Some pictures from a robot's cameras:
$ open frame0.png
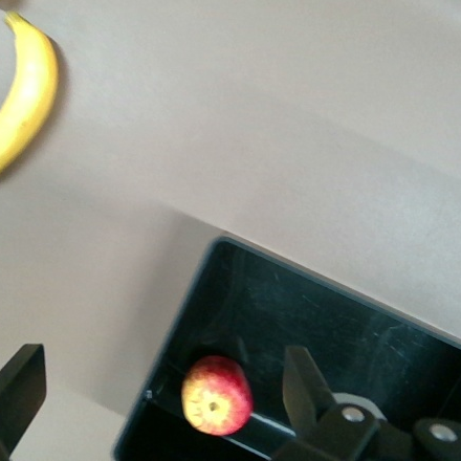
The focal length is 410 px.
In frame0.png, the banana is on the left.
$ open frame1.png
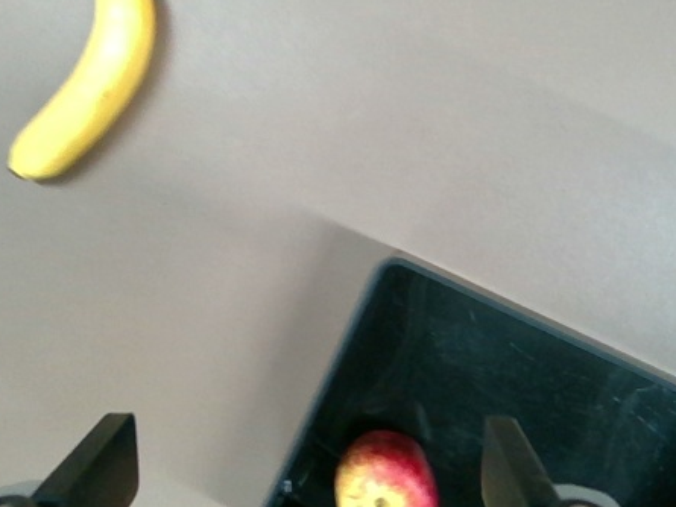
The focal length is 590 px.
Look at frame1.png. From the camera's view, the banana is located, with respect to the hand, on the left.
